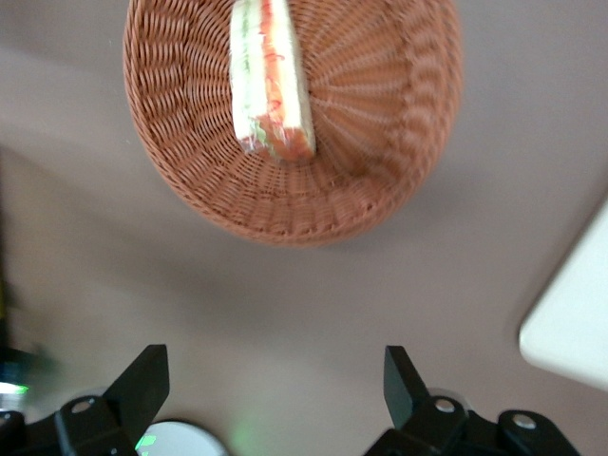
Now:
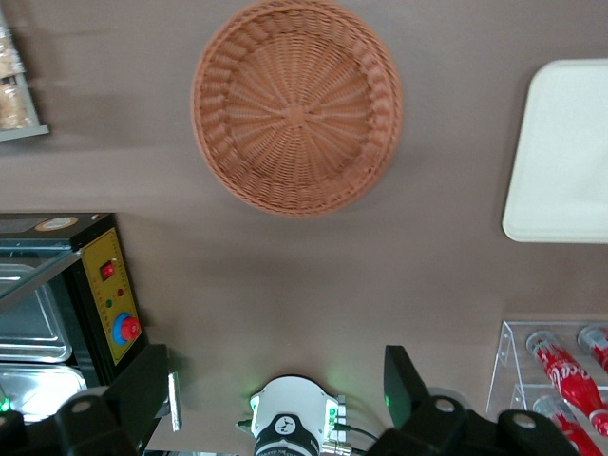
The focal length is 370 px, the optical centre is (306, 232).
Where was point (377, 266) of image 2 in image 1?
[337, 330]
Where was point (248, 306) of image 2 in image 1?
[153, 324]
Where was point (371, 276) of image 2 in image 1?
[326, 340]
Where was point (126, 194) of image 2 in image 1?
[16, 122]
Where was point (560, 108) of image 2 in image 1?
out of view
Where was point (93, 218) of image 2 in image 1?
out of view
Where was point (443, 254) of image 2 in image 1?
[428, 342]
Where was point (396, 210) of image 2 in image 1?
[387, 268]
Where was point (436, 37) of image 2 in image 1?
[534, 41]
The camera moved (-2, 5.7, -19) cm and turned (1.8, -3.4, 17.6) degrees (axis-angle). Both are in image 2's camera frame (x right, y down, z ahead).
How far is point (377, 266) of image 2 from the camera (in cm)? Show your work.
Match in image 1: (337, 330)
Lens distortion: small
With the camera's turn undone = (337, 330) rotated by (-1.8, 3.4, -17.6) degrees = (390, 326)
Shift in y = 326 − 266 = 60 px
Pixels from centre = 326 − 232 = 94 px
Depth = (focal length × move down − pixels from centre × move ahead) ÷ shift = (370 × 5.7 − 94 × (-19)) ÷ 60 = (2109 − (-1786)) ÷ 60 = 3895 ÷ 60 = 64.9 cm
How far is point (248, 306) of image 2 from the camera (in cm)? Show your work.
Match in image 1: (153, 324)
Lens distortion: small
With the camera's turn undone = (153, 324) rotated by (-1.8, 3.4, -17.6) degrees = (212, 373)
Shift in y = 373 − 306 = 67 px
Pixels from centre = 373 − 232 = 141 px
Depth = (focal length × move down − pixels from centre × move ahead) ÷ shift = (370 × 5.7 − 141 × (-19)) ÷ 67 = (2109 − (-2679)) ÷ 67 = 4788 ÷ 67 = 71.5 cm
